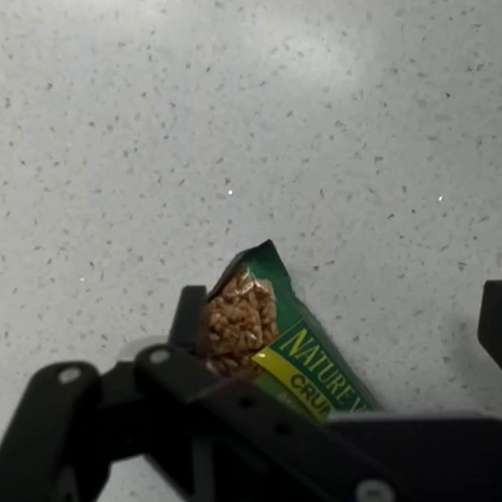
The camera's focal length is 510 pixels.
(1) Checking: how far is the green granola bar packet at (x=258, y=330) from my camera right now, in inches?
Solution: 7.5 inches
